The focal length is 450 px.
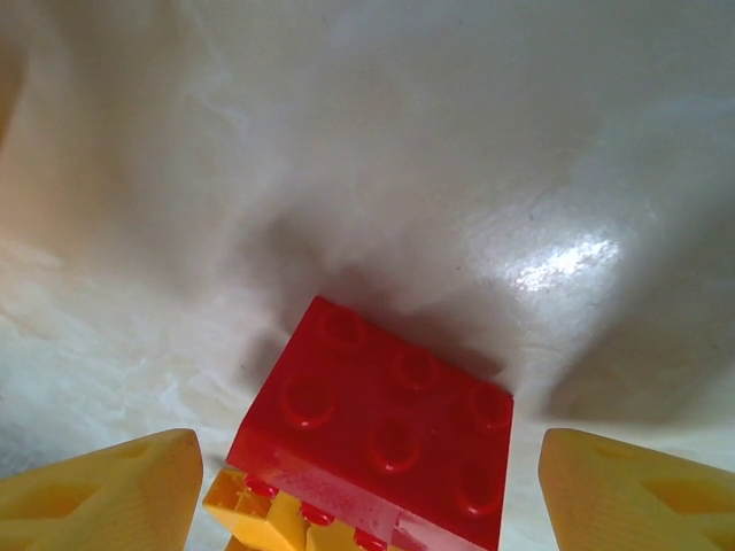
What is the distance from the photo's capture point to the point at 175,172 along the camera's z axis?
0.275ft

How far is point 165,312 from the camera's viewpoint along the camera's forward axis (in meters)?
0.117

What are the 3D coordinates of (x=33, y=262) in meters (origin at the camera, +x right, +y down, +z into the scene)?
(-0.091, -0.005, 0.122)

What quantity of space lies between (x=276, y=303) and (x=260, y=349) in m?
0.021

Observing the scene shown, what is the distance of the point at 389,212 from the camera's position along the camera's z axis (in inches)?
2.94

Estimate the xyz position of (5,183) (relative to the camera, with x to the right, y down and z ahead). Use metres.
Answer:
(-0.083, -0.022, 0.103)

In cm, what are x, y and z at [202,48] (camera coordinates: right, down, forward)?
(-2.4, -3.4, 6.6)

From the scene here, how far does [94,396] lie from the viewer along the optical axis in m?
0.176

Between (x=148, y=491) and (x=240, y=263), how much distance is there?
0.045 meters

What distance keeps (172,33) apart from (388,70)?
33mm

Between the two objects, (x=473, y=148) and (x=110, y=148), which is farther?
(x=110, y=148)

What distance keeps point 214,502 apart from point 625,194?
0.568 ft

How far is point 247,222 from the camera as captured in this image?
86 millimetres

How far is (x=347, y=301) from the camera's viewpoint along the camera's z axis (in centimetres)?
9.2

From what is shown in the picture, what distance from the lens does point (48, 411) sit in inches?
8.24

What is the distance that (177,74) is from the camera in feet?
0.229

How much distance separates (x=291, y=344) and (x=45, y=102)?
64 millimetres

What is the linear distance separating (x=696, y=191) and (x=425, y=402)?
5.4 cm

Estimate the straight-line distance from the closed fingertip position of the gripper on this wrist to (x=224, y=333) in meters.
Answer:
0.048

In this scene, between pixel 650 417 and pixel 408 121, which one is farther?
pixel 650 417

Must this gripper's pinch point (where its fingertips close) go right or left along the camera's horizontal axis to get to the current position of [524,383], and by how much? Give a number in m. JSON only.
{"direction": "right", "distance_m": 0.031}

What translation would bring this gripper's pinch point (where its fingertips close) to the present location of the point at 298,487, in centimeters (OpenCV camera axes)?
(-1.3, 0.2, -1.3)

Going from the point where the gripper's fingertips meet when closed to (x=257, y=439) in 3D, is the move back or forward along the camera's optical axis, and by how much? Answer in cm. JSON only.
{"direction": "back", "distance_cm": 1.9}

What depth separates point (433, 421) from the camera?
3.23 inches
